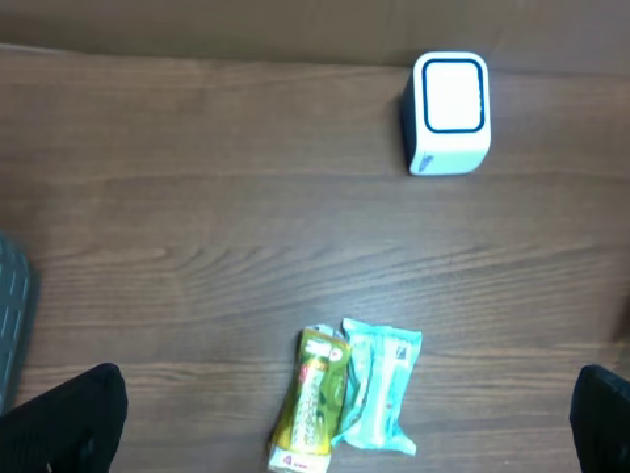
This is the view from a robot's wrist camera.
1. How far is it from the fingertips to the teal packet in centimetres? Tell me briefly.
The distance from the fingertips to the teal packet is 36.3 centimetres.
